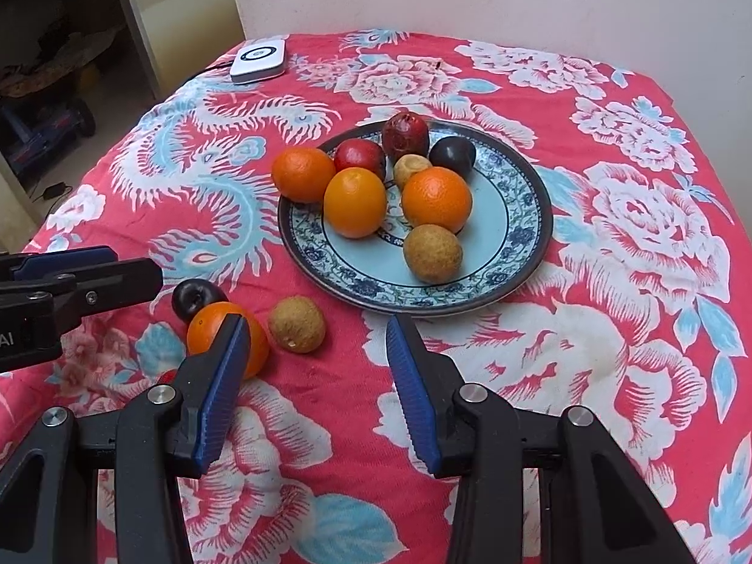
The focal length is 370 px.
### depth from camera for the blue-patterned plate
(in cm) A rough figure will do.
about 18 cm

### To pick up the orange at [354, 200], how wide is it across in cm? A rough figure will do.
about 3 cm

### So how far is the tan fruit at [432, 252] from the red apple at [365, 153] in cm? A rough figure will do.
about 7 cm

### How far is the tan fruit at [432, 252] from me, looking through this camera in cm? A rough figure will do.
about 15 cm

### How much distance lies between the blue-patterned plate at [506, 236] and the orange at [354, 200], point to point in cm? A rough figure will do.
about 8 cm

